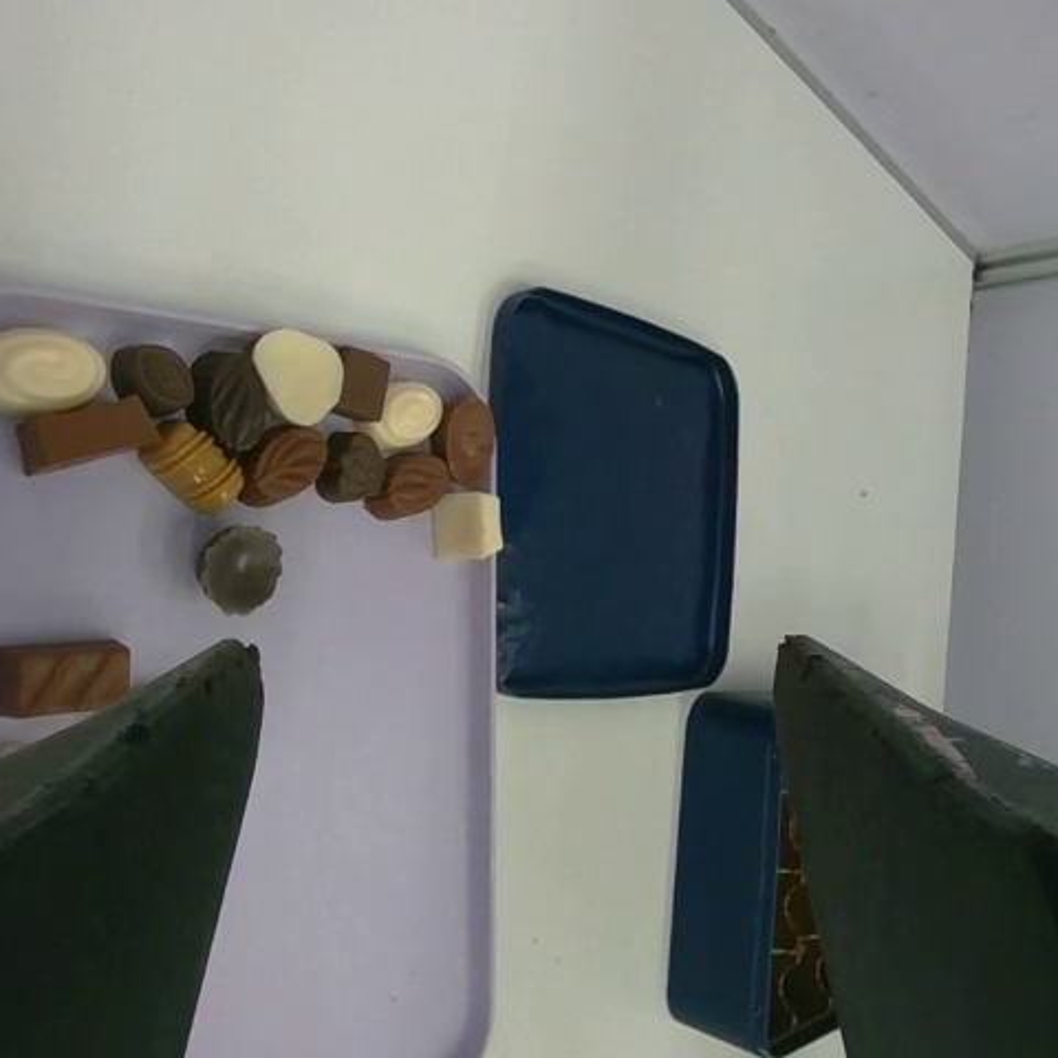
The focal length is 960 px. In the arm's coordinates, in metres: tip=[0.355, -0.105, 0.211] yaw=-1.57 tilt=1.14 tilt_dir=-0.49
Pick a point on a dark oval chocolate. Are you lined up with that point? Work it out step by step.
Dark oval chocolate: at (150, 375)
Going straight down, the gripper lands at: (64, 619)
Gap right in the image ≈ 0.019 m
Gap up in the image ≈ 0.074 m
Image right, in the arm's axes = (cos(yaw), sin(yaw)) = (cos(-1.57), sin(-1.57)) = (0.001, -1.000)
Image up, in the arm's axes = (-sin(yaw), cos(yaw)) = (1.000, 0.001)
Move = gap right × image right + gap up × image up = 0.019 × (0.001, -1.000) + 0.074 × (1.000, 0.001) = (0.074, -0.019) m
Target = tip + move = (0.355, -0.105) + (0.074, -0.019) = (0.429, -0.124) m
Distance to move = √(0.074² + (-0.019)²) = 0.076 m
Lined up (within 0.02 m)? 0.076 ≥ 0.02, so no
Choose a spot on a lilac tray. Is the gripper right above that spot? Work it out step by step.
Lilac tray: at (34, 560)
Going straight down, the gripper lands at: (64, 619)
Gap right in the image ≈ -0.009 m
Gap up in the image ≈ 0.017 m
Image right, in the arm's axes = (cos(yaw), sin(yaw)) = (cos(-1.57), sin(-1.57)) = (0.001, -1.000)
Image up, in the arm's axes = (-sin(yaw), cos(yaw)) = (1.000, 0.001)
Move = gap right × image right + gap up × image up = -0.009 × (0.001, -1.000) + 0.017 × (1.000, 0.001) = (0.017, 0.009) m
Target = tip + move = (0.355, -0.105) + (0.017, 0.009) = (0.372, -0.096) m
Distance to move = √(0.017² + 0.009²) = 0.019 m
Lined up (within 0.02 m)? 0.019 < 0.02, so yes
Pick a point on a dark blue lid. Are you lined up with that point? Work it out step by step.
Dark blue lid: at (611, 391)
Going straight down, the gripper lands at: (64, 619)
Gap right in the image ≈ 0.258 m
Gap up in the image ≈ 0.103 m
Image right, in the arm's axes = (cos(yaw), sin(yaw)) = (cos(-1.57), sin(-1.57)) = (0.001, -1.000)
Image up, in the arm's axes = (-sin(yaw), cos(yaw)) = (1.000, 0.001)
Move = gap right × image right + gap up × image up = 0.258 × (0.001, -1.000) + 0.103 × (1.000, 0.001) = (0.103, -0.258) m
Target = tip + move = (0.355, -0.105) + (0.103, -0.258) = (0.458, -0.363) m
Distance to move = √(0.103² + (-0.258)²) = 0.278 m
Lined up (within 0.02 m)? 0.278 ≥ 0.02, so no
